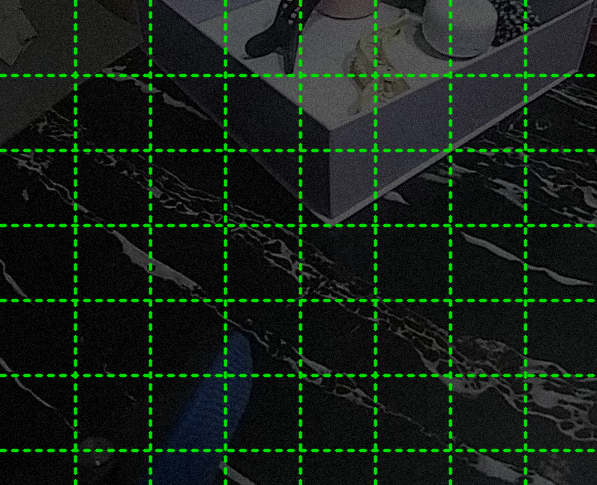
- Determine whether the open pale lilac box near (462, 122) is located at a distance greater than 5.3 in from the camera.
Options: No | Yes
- Yes
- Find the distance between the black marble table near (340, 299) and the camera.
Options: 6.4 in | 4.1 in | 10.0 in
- 10.0 in
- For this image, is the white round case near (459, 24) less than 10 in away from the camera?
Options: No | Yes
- No
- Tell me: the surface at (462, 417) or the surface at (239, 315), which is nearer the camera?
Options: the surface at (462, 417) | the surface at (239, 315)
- the surface at (462, 417)
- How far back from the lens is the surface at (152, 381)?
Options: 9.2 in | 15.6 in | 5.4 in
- 9.2 in
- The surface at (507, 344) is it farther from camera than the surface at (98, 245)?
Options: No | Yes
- No
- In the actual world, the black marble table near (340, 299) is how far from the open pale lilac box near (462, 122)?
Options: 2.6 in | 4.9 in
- 4.9 in
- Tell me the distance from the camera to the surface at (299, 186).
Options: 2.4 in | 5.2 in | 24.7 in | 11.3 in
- 11.3 in
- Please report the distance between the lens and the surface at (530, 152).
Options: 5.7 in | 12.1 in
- 12.1 in
